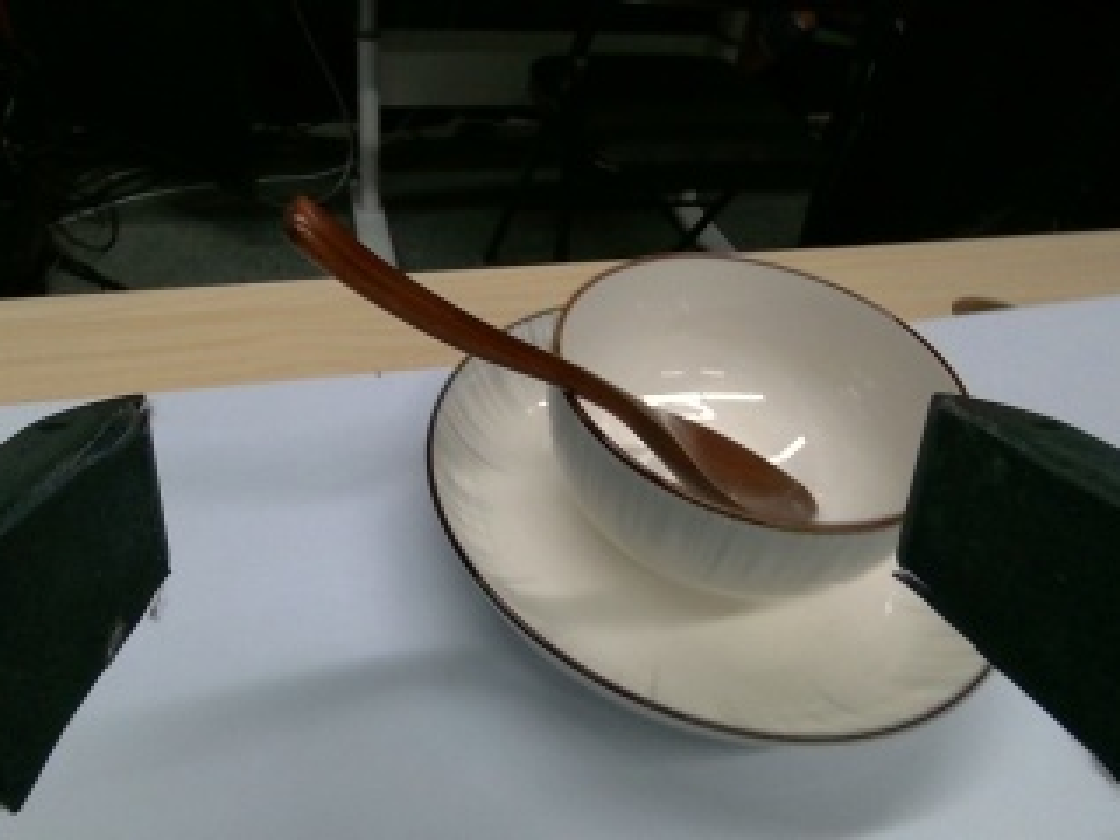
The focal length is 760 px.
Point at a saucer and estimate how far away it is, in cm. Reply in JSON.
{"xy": [614, 631], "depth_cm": 22.0}
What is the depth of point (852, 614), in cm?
22.9
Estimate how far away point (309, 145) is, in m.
1.87
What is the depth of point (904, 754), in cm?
20.7
